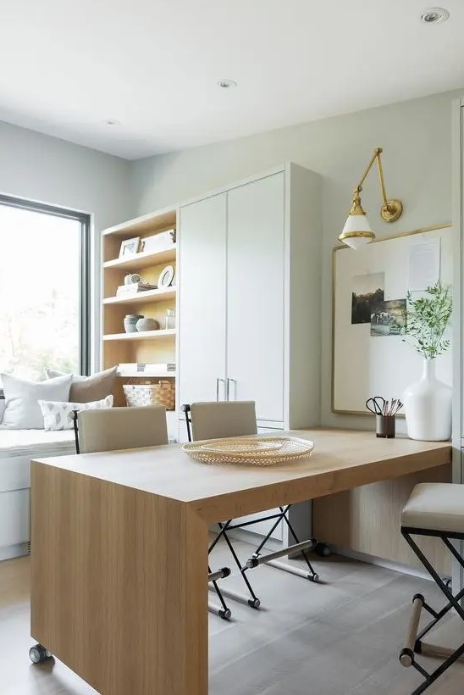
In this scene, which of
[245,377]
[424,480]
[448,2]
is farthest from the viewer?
[245,377]

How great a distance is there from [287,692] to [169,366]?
2.56 metres

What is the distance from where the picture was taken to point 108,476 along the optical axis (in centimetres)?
173

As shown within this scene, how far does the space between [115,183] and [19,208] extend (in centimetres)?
86

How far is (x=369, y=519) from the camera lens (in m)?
3.05

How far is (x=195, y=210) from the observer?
3.90 m

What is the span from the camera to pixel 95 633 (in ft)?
5.67

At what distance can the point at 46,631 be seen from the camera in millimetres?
1968

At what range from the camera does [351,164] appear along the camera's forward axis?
3.36m

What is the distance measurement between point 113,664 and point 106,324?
11.1ft

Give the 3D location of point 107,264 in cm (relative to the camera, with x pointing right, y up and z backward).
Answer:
(-103, 68, -475)

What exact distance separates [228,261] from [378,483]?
5.28 ft

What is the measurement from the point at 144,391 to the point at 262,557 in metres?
1.95

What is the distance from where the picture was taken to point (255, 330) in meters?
3.43

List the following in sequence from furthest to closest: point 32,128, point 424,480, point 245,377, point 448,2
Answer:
point 32,128, point 245,377, point 424,480, point 448,2

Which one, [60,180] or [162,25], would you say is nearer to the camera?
[162,25]

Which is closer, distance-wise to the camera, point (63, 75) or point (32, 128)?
point (63, 75)

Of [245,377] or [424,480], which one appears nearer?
[424,480]

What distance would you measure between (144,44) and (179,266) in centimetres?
150

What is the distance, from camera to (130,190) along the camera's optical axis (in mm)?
4969

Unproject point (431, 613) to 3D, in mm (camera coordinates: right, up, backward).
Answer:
(760, -1012, -2197)

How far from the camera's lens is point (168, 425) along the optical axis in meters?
4.05

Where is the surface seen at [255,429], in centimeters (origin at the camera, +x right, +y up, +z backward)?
(12, -41, -287)
